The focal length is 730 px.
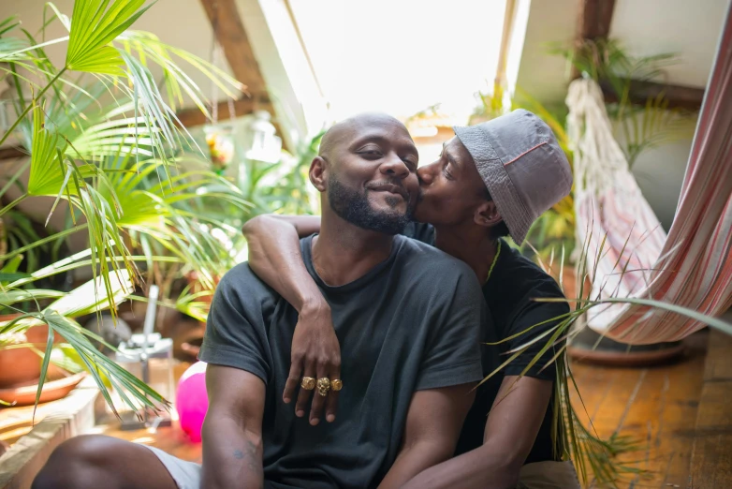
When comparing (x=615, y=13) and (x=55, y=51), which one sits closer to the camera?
(x=55, y=51)

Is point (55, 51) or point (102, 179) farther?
point (55, 51)

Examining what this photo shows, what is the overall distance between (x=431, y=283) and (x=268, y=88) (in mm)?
2621

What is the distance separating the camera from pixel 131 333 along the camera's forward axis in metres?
3.82

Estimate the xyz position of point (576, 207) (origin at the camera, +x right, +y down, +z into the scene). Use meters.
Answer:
(0.98, -0.17, 3.38)

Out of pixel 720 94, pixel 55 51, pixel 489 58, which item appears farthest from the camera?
pixel 489 58

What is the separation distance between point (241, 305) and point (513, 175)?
654mm

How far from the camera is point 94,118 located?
2254 millimetres

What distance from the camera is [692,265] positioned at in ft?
4.98

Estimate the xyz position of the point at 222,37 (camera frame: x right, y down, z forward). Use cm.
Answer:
(-74, -107, 374)

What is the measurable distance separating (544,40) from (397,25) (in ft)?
3.27

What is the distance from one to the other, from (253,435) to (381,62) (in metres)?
3.57

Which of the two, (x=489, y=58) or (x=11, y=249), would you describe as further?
(x=489, y=58)

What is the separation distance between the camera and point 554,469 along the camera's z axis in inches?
63.1

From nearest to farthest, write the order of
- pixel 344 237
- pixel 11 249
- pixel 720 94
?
pixel 720 94, pixel 344 237, pixel 11 249

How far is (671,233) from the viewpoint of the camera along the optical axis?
4.98 feet

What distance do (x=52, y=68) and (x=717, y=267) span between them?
5.26ft

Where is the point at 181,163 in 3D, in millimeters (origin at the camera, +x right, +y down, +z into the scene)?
(-1060, -464, 4168)

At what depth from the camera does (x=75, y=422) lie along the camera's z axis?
2.38m

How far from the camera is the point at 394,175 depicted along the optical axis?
5.08 feet

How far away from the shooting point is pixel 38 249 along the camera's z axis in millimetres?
3746

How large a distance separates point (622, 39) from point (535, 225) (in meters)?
1.08

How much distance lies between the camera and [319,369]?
4.75ft
